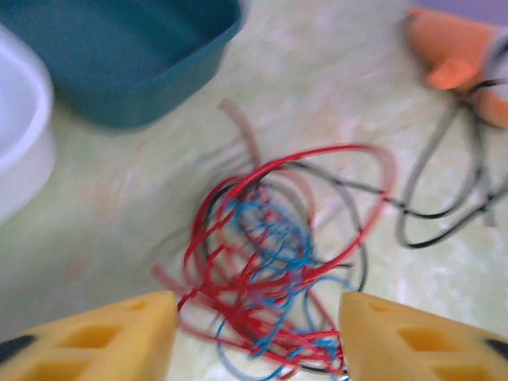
Query: To retreat from the orange plush toy at pixel (x=464, y=51), should a gripper at the image's centre head right or left in the picture?
Result: Left.
Query: On which side of the orange plush toy at pixel (x=464, y=51), left or right as the camera sees it, should a brace go so it doesn't tip when the gripper pulls it sideways?
Result: Left.
Query: To get the white tub at pixel (x=27, y=147) centred in the shot as soon as possible, should the camera turn left or right?
Result: Left.
